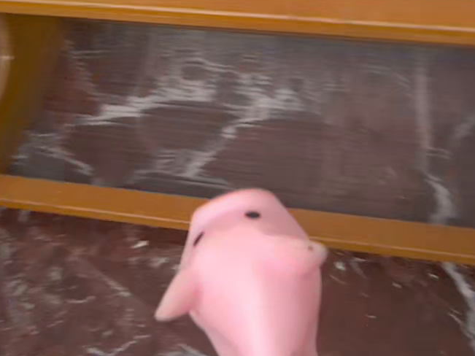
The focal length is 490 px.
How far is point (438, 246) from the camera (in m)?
0.302
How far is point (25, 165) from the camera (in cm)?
37.3
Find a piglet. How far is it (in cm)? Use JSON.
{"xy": [247, 285], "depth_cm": 8.4}
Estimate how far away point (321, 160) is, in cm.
36.2
